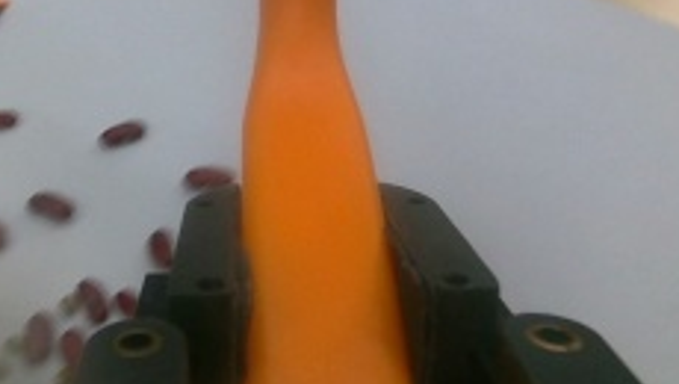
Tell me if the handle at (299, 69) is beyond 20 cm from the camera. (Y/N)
N

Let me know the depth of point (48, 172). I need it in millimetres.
Around 206 mm

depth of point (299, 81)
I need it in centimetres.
Around 8.6 cm

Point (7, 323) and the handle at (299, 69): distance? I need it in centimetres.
Around 13.1 cm

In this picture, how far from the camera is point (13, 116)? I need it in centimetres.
Around 21.8 cm

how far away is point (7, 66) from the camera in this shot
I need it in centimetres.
Around 23.9 cm

